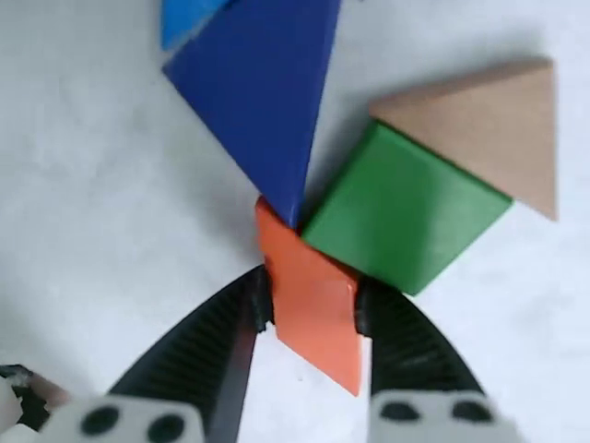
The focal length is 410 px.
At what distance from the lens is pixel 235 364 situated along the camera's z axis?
9.5 cm

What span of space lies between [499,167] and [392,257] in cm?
3.4

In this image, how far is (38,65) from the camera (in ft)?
0.326

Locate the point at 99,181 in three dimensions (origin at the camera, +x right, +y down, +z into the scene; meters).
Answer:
(-0.058, -0.011, 0.117)

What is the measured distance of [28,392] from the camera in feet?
0.597

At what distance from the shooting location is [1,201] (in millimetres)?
126

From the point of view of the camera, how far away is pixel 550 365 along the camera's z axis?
0.123 meters

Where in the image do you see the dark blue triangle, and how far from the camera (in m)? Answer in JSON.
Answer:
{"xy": [262, 102], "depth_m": 0.090}

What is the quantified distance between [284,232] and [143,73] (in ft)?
0.168

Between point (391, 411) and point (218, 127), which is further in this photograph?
point (218, 127)

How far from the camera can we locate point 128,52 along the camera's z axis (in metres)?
0.095

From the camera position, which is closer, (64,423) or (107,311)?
(64,423)

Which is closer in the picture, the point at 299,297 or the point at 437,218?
the point at 437,218

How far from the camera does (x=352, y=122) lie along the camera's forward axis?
0.094 metres

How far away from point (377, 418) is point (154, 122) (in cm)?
8.3

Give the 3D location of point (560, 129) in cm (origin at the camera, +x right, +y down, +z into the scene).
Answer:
(5.3, -1.9, 8.7)

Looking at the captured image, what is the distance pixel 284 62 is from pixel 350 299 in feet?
0.219

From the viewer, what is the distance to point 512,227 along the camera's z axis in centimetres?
10.1
